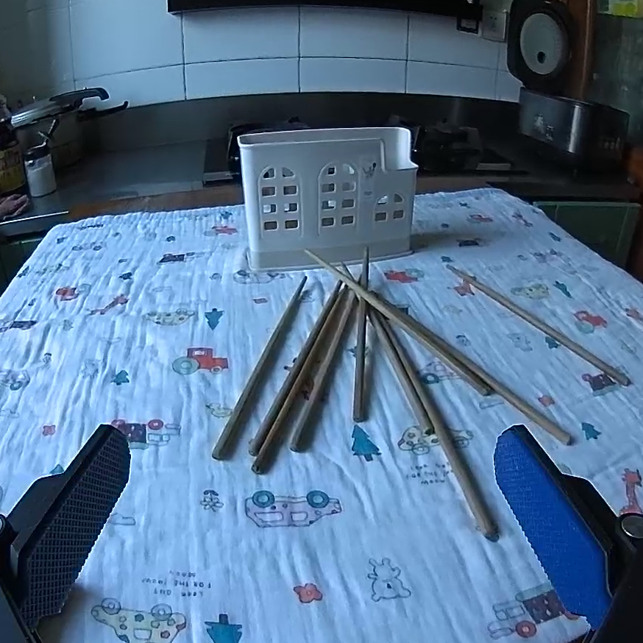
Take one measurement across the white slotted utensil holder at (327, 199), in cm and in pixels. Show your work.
Actual size ~ 19.2 cm
Edges: (243, 203), (414, 190)
Size in the image = sqrt((414 - 243)**2 + (203 - 190)**2) = 171 px
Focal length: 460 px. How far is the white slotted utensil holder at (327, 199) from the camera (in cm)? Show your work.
Depth = focal length * actual size / size in the image = 460 * 19.2 / 171 = 51.6 cm
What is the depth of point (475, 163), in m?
1.002
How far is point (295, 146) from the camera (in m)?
0.437
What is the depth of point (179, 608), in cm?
19.0
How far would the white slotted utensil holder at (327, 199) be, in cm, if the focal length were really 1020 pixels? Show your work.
Depth = focal length * actual size / size in the image = 1020 * 19.2 / 171 = 114.5 cm
